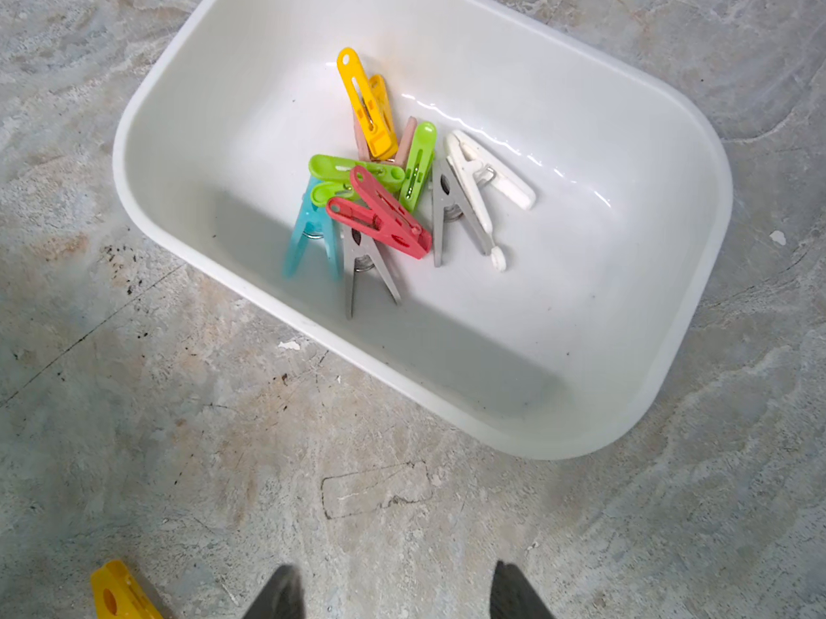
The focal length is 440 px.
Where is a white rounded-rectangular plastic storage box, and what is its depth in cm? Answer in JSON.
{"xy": [531, 333], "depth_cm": 23.5}
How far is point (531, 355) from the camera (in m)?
0.233
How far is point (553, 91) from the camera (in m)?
0.217
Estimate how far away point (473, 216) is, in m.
0.240
